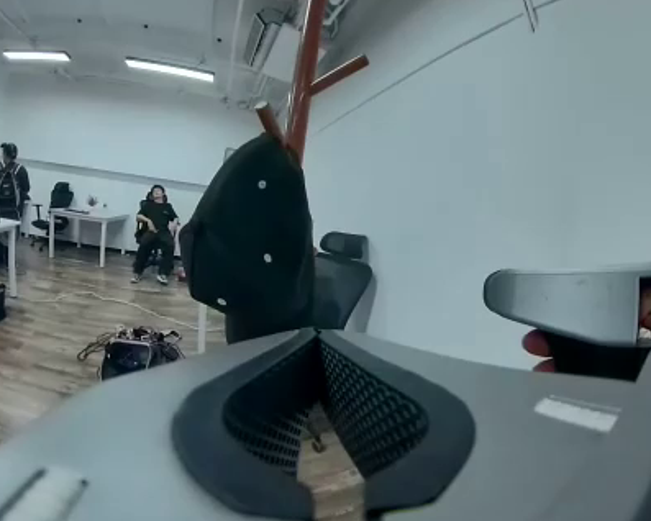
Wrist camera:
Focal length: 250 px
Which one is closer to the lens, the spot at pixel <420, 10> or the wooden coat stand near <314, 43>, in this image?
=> The wooden coat stand near <314, 43>.
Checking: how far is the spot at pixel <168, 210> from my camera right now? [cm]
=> 325.4cm.
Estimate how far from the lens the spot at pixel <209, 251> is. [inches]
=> 8.3in.
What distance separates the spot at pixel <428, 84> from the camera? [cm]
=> 105.9cm.
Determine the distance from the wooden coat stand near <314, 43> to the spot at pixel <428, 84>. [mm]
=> 1159mm.
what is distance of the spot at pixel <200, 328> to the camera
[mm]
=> 1670mm.
